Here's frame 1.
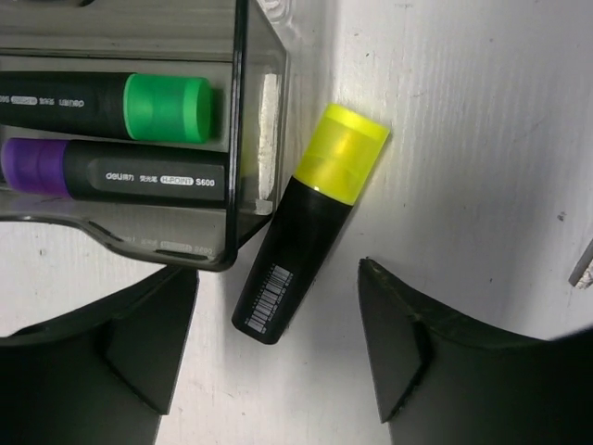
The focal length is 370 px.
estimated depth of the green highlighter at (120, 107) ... 146 millimeters
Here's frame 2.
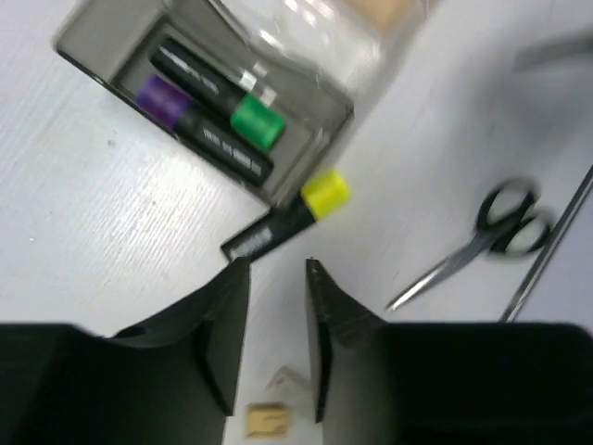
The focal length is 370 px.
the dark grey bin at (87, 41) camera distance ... 218 millimeters
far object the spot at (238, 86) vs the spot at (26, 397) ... the spot at (238, 86)
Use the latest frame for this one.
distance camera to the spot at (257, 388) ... 285 millimeters
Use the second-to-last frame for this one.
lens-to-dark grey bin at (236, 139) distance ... 93 millimeters
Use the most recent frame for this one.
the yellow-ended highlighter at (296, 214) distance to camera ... 268 millimeters
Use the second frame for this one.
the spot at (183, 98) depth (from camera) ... 255 millimeters
